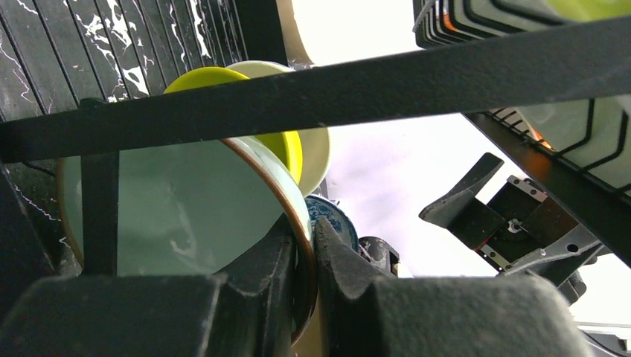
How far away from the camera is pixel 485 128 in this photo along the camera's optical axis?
22.6 centimetres

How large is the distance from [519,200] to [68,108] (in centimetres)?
41.3

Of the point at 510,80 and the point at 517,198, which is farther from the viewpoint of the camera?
the point at 517,198

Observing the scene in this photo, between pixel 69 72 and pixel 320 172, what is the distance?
6.72 inches

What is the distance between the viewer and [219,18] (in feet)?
1.124

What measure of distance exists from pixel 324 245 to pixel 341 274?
2.3 cm

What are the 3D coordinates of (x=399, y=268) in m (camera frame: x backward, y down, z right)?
(-0.526, 0.142, 0.147)

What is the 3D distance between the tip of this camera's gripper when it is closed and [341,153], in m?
0.637

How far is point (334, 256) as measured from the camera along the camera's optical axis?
0.092 meters

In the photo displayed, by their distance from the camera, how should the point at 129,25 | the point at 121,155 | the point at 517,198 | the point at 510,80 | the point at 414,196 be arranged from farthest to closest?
the point at 414,196, the point at 517,198, the point at 129,25, the point at 121,155, the point at 510,80

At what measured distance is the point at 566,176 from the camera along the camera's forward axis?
0.454ft

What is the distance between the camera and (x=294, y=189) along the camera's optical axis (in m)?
0.129

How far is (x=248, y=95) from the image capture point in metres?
0.068

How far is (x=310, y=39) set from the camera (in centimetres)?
35.0

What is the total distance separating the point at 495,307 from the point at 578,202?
0.129m

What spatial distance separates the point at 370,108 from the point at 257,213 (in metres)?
0.102

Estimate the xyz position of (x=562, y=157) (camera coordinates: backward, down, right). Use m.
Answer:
(-0.148, -0.011, 0.118)

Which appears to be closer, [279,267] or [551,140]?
[279,267]

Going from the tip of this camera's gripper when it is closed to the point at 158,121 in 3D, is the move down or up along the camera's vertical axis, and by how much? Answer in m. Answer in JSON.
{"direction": "up", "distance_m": 0.032}

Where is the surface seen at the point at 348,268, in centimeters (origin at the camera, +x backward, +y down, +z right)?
(-8.3, 2.2, 1.0)

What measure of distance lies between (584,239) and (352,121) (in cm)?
34.0

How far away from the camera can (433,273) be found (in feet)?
2.613

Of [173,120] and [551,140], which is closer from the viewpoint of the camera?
[173,120]

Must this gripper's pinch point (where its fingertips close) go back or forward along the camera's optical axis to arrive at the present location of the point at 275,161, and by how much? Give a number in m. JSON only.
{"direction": "back", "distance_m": 0.018}

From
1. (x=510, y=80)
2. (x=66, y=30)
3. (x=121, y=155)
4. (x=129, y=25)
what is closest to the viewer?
(x=510, y=80)

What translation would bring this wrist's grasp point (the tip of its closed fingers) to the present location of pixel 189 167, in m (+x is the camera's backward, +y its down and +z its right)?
(-0.008, -0.025, -0.057)

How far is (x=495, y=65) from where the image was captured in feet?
0.178
